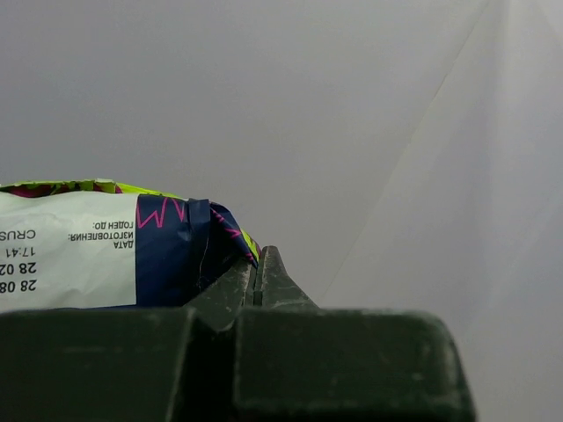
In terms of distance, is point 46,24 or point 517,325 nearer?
point 46,24

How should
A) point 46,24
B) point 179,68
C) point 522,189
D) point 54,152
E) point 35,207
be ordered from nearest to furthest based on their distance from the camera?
point 35,207, point 46,24, point 54,152, point 179,68, point 522,189

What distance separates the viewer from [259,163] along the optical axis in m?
0.450

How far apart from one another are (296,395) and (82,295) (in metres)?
0.125

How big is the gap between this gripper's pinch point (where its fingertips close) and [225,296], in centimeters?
6.2

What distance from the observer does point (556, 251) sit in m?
0.489

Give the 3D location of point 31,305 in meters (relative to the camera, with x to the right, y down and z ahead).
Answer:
(-0.090, 0.034, 0.126)

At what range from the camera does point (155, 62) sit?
0.329 meters

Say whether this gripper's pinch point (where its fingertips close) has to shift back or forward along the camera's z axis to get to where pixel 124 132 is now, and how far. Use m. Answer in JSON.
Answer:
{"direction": "forward", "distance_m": 0.195}

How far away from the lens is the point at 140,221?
136 millimetres

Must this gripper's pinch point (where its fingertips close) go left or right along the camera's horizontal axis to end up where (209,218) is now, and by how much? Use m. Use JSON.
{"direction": "left", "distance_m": 0.020}

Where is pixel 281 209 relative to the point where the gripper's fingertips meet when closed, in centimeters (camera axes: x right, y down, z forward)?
(1.6, -2.4, 36.1)

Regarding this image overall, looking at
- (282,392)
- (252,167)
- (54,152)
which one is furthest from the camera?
(252,167)

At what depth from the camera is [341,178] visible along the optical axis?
57.4cm

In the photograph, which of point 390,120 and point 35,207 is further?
point 390,120

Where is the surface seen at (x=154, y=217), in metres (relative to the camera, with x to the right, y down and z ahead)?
(-0.048, 0.001, 0.137)

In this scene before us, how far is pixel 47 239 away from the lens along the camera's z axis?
13.1 cm

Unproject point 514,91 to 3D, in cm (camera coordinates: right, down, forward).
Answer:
(38.4, -19.7, 54.8)

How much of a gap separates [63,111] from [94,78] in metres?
0.040

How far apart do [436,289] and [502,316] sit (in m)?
0.100

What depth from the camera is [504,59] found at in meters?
0.564

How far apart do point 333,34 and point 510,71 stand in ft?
1.103

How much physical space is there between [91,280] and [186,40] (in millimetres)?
282

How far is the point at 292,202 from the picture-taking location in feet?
1.708

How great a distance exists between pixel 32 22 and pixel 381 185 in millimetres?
566

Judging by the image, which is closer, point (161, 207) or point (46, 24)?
point (161, 207)

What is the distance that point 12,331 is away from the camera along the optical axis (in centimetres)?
3.3
